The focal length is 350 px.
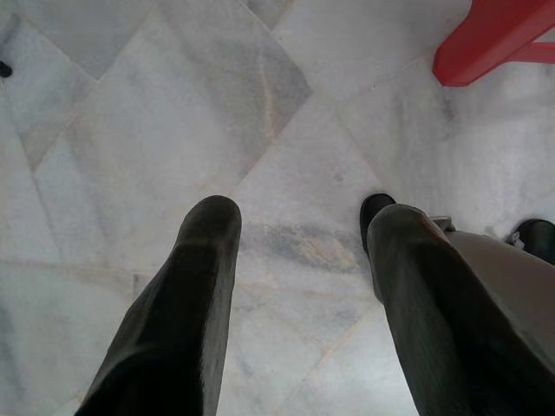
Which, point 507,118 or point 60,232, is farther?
point 60,232

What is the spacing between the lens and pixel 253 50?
2.054 feet

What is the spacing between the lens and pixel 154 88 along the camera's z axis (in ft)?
2.132

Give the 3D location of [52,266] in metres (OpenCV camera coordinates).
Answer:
(-0.453, 0.116, 0.698)

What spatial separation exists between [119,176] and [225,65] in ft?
0.951

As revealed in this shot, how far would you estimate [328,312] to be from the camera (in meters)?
0.637

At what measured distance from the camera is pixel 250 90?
0.631 m

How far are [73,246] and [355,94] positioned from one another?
0.611 m

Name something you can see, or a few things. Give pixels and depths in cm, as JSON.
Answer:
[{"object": "stool", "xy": [490, 38], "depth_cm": 45.5}]

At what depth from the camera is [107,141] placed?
2.188 feet

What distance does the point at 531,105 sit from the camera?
0.589 metres

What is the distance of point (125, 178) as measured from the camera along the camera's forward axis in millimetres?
668

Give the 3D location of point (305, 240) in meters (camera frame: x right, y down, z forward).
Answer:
(0.048, 0.058, 0.635)

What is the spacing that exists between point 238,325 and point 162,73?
48.9 cm

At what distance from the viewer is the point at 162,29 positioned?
641 mm

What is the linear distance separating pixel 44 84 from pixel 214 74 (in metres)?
0.338
